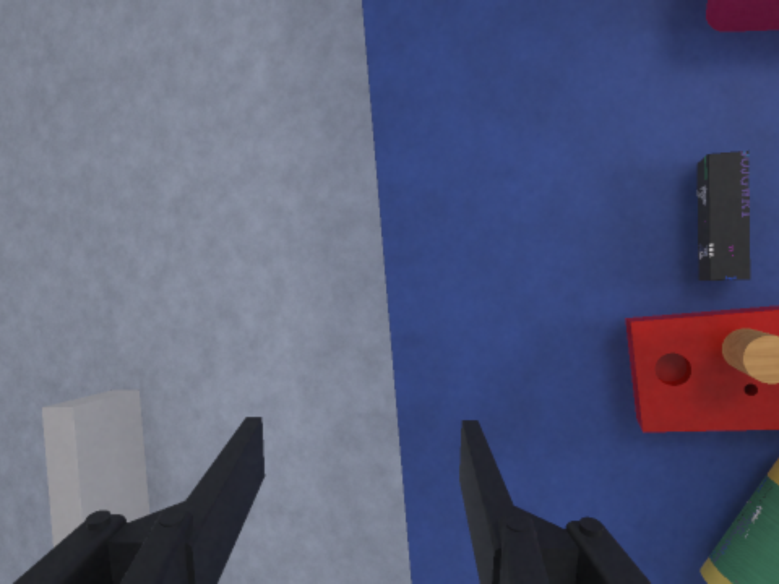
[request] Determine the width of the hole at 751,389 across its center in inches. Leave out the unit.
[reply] 0.4
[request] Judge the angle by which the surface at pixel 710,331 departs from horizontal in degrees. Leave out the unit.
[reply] 0
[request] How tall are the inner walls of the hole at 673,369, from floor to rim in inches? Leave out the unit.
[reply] 0.8
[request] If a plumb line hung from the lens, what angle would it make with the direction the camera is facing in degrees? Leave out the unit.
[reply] 19
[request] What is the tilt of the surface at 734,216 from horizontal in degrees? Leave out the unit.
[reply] 0
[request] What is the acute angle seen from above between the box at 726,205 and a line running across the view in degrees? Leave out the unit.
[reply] 89
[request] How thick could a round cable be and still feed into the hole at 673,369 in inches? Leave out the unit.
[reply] 1.1
